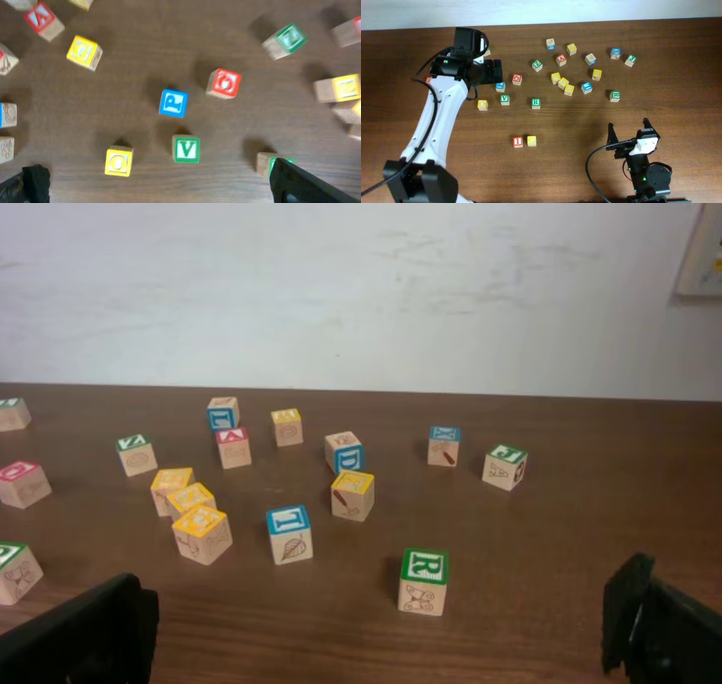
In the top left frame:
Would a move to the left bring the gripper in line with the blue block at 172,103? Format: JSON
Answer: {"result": false}
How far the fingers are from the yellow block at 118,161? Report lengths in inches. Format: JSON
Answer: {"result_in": 6.8}
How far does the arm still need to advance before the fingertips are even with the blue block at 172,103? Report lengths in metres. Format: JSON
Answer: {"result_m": 0.162}
